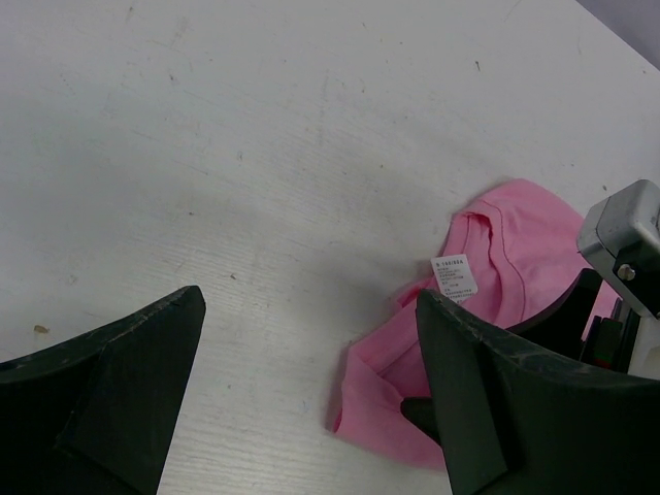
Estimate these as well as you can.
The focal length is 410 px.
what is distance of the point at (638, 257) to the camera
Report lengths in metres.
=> Approximately 0.141 metres.
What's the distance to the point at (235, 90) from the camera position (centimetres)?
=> Depth: 27.7 centimetres.
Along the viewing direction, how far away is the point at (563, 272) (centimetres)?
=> Roughly 37.4 centimetres.
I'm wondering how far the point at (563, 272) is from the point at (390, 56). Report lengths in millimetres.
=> Around 251 millimetres, point to point.
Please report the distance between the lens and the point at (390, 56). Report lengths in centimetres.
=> Maybe 34.0 centimetres.
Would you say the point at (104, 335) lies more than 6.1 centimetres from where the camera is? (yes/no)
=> Yes
